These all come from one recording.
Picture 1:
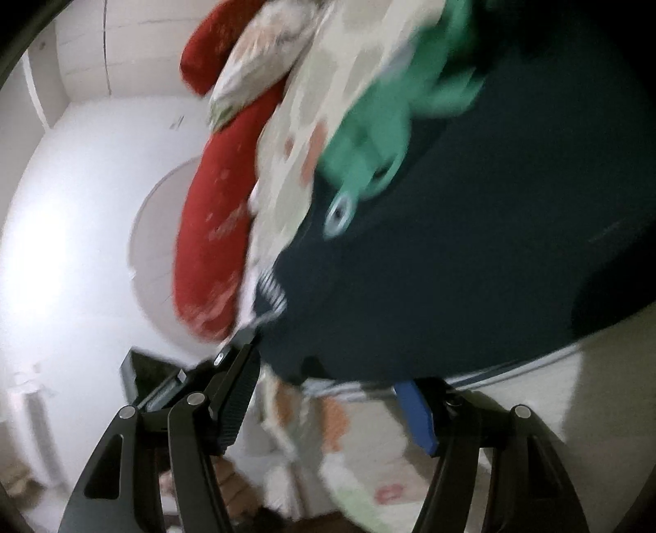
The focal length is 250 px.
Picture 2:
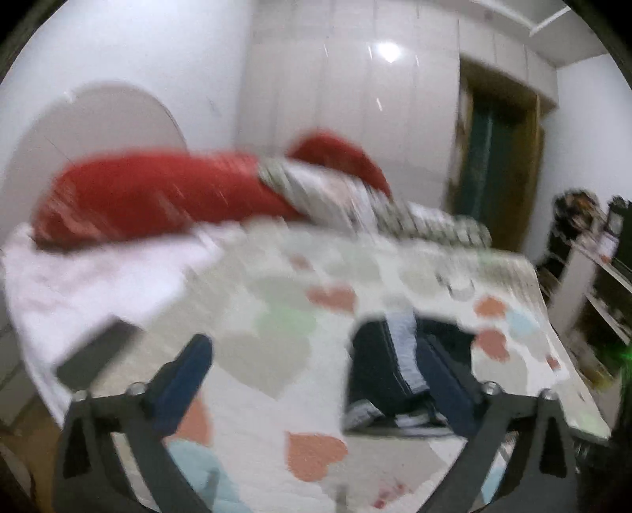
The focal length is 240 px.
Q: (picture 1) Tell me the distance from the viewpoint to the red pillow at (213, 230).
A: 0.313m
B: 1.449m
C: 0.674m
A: C
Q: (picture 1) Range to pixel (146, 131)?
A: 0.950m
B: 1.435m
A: B
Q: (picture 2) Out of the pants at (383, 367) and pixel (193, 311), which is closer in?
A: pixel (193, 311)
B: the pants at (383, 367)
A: B
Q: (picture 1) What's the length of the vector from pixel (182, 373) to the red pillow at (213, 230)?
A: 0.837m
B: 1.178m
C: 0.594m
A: C
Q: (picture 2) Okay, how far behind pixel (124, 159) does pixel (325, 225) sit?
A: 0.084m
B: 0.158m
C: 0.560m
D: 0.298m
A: D
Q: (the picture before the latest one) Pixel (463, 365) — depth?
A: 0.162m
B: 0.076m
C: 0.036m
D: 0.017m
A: B
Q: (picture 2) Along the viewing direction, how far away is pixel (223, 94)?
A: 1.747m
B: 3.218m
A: A
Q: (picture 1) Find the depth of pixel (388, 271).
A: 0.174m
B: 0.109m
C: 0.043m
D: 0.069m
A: B
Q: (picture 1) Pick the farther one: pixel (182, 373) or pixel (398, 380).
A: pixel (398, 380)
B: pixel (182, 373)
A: B
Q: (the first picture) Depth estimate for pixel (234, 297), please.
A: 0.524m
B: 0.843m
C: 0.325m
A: B
